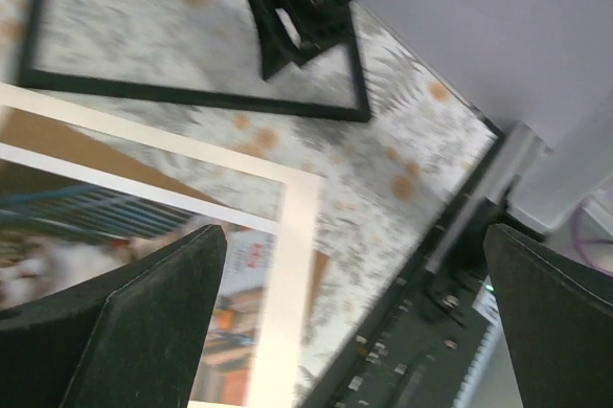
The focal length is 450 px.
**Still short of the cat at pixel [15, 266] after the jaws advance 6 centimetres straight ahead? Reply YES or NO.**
YES

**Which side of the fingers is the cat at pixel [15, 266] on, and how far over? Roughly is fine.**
Close to 32 centimetres to the left.

